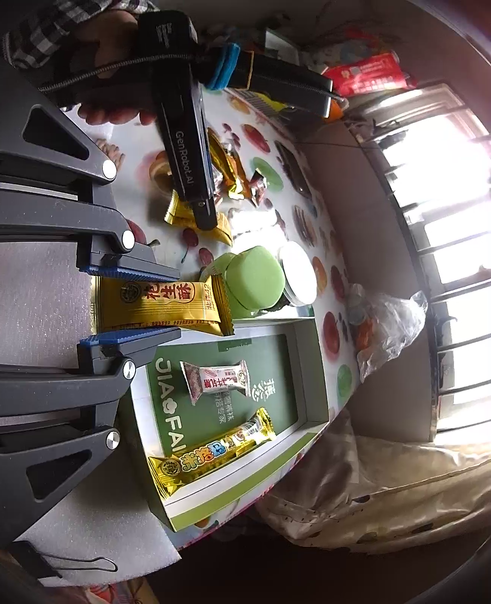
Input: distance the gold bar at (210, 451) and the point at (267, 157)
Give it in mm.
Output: 495
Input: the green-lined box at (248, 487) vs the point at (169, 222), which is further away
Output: point at (169, 222)
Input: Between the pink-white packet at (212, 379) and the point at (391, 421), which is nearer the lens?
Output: pink-white packet at (212, 379)
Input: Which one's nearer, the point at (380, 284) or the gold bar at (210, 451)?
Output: gold bar at (210, 451)
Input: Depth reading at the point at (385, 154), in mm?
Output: 529
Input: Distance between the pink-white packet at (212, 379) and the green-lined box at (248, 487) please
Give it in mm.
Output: 101
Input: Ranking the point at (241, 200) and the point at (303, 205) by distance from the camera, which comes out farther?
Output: point at (303, 205)
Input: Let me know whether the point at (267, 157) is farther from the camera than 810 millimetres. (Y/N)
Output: N.
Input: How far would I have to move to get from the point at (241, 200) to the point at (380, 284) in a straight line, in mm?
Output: 486
